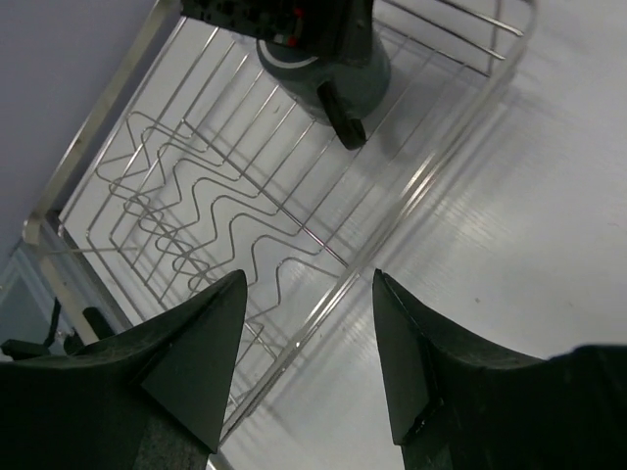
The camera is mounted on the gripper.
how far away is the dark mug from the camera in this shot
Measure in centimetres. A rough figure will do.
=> 28
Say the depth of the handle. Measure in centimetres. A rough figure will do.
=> 28
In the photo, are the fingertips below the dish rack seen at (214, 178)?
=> yes
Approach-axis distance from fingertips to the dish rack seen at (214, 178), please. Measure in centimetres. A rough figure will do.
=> 25
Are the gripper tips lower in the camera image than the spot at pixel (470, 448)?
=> no
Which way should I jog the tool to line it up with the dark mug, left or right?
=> right
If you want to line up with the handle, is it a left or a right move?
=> right
